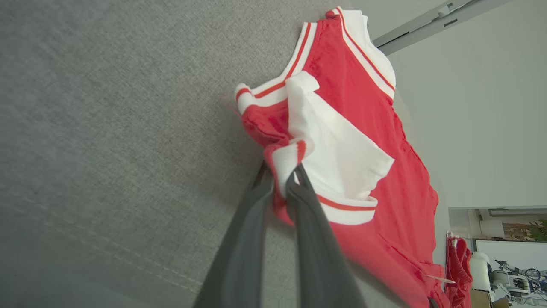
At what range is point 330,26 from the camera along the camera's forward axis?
8.94 inches

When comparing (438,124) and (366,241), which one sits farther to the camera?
(438,124)

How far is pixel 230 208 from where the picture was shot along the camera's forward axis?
0.145m

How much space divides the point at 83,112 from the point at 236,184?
9.4 cm

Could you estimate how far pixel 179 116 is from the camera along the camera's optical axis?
0.128 m

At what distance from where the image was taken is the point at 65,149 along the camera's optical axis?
9.7 cm

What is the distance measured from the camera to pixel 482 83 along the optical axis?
67.3cm

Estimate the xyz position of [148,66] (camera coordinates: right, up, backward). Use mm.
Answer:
(-73, 47, -119)

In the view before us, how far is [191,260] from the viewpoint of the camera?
133 mm

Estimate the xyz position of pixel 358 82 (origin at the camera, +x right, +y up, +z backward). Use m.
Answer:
(0.107, 0.082, -0.263)

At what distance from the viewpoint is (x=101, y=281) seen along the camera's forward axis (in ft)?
0.344

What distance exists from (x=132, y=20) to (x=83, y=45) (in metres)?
0.030

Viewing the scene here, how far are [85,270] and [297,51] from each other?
0.220 meters

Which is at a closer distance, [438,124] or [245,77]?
[245,77]

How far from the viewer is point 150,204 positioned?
11.9cm

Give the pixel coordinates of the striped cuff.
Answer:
(285, 164)

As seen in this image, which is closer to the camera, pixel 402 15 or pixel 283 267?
pixel 283 267

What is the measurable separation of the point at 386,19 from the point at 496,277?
11.943 feet
